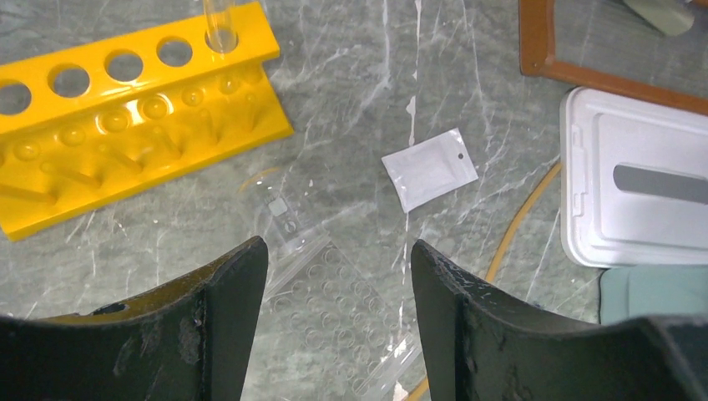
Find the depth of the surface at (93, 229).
290 millimeters
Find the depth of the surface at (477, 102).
403 millimeters
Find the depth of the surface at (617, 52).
470 millimeters
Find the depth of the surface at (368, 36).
376 millimeters
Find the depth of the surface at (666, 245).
434 millimeters
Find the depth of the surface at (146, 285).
295 millimeters
